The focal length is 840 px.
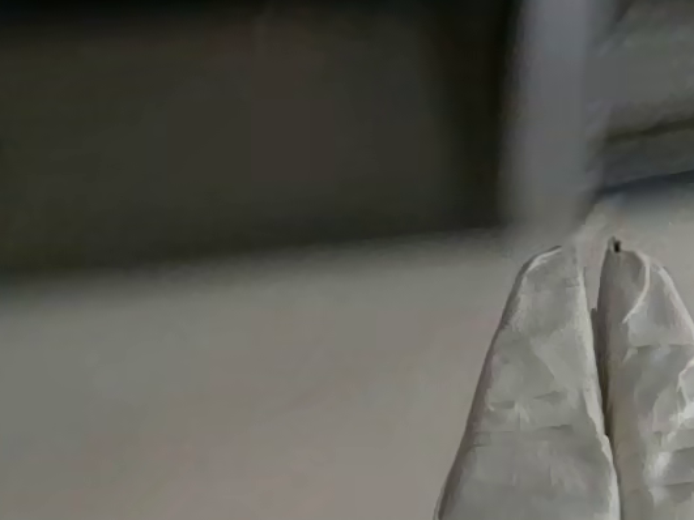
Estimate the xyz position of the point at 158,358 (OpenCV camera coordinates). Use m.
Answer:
(-0.105, 0.057, 0.506)

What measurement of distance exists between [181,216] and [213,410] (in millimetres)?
119

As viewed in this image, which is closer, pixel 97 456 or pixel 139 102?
pixel 139 102

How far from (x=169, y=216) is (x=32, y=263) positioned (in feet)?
0.290

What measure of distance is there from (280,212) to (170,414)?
14.3cm

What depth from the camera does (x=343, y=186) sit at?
0.402m

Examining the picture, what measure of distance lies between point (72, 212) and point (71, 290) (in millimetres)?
118

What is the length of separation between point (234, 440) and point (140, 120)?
19.8cm

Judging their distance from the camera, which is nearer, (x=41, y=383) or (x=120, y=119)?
(x=120, y=119)

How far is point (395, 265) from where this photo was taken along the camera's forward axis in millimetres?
496

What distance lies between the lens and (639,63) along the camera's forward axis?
0.371m

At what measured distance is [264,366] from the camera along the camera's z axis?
1.610 ft

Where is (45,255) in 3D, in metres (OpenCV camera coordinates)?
(-0.150, -0.001, 0.465)

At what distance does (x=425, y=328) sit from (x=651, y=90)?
0.586ft

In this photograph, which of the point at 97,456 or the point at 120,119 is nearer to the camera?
the point at 120,119

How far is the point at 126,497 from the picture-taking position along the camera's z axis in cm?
48.0

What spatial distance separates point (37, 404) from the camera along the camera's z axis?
51.1cm

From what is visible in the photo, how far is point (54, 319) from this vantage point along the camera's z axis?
0.528 metres

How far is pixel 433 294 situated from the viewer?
48.4 centimetres

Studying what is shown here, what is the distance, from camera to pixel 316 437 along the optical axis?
46.9cm

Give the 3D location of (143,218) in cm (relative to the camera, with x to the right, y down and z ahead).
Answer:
(-9.5, -1.9, 43.3)
